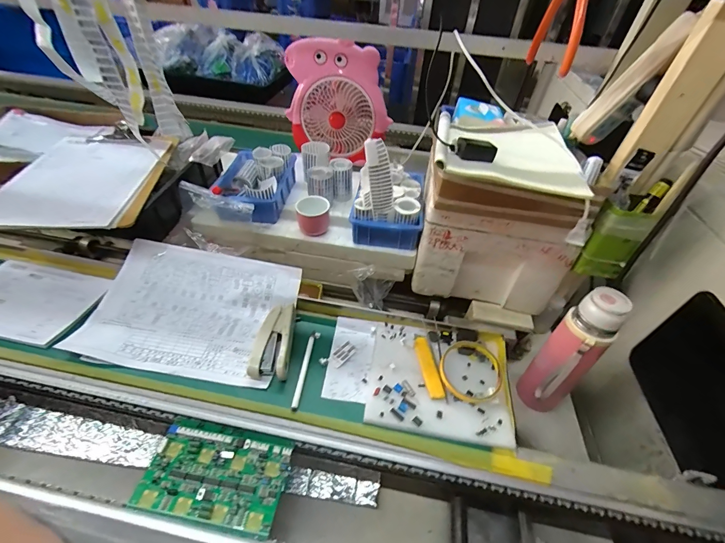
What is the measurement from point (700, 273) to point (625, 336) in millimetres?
172

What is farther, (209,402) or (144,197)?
(144,197)

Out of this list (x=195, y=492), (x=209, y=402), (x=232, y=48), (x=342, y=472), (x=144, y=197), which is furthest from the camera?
(x=232, y=48)

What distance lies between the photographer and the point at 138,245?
0.568 metres

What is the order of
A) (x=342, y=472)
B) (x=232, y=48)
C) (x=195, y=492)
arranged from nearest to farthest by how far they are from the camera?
(x=195, y=492) → (x=342, y=472) → (x=232, y=48)

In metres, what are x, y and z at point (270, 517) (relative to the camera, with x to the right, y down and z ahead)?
(-0.099, 0.265, 0.354)

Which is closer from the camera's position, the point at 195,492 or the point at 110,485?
the point at 195,492

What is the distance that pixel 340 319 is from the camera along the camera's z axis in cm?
53.7

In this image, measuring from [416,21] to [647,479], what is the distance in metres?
1.361

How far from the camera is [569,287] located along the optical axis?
614 millimetres

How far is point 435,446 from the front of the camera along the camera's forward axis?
1.316 ft

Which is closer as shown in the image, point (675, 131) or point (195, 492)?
point (195, 492)

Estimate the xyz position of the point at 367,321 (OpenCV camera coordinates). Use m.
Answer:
(0.008, 0.081, 0.532)

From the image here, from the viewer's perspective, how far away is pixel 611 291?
43.3cm

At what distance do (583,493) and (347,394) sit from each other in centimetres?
29.6

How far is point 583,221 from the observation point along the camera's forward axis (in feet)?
1.531

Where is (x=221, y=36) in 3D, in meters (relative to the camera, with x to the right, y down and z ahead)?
(-0.543, -0.905, 1.269)

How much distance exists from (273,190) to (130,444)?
46.6 centimetres

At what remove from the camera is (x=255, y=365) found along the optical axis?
44.8cm

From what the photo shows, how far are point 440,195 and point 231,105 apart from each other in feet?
3.763

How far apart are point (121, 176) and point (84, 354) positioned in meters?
0.382

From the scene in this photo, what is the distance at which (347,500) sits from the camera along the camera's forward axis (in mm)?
451

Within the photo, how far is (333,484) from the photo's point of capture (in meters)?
0.464
